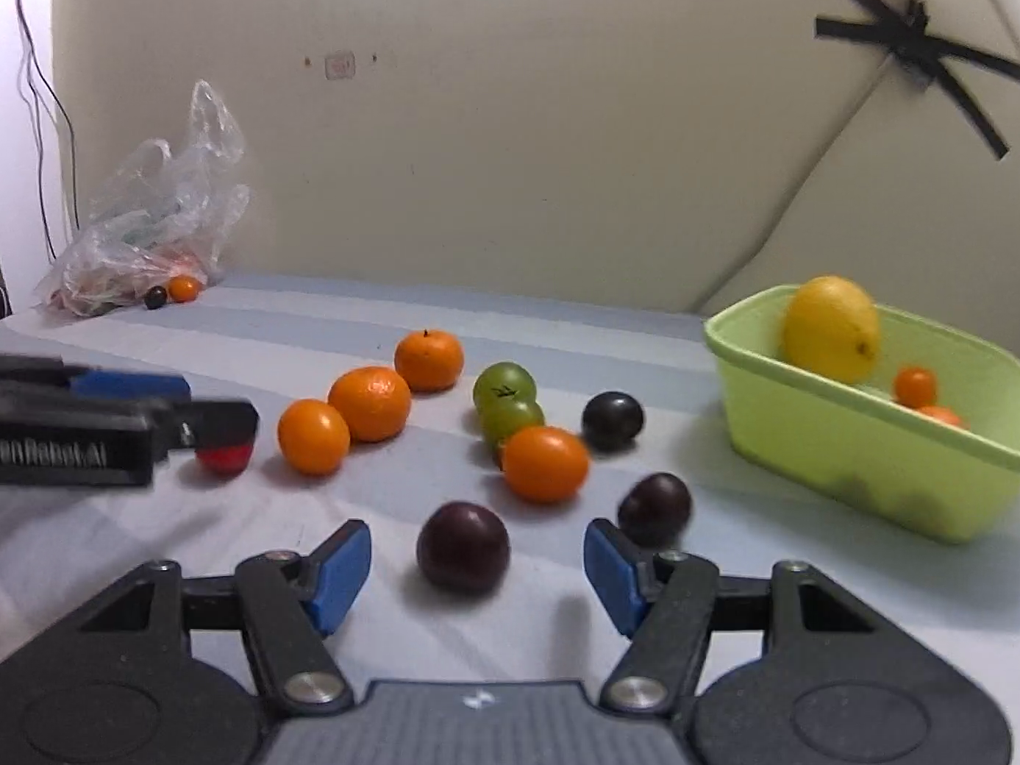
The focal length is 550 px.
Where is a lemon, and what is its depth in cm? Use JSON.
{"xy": [830, 328], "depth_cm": 24.6}
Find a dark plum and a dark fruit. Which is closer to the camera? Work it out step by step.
Dark plum: at (463, 549), depth ≈ 16.1 cm
Dark fruit: at (612, 420), depth ≈ 23.0 cm
Comparison: 16.1 < 23.0
Answer: dark plum
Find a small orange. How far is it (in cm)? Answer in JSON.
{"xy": [184, 287], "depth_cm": 48.5}
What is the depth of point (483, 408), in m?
0.24
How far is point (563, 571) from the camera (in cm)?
17.7
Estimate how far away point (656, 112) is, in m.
0.37
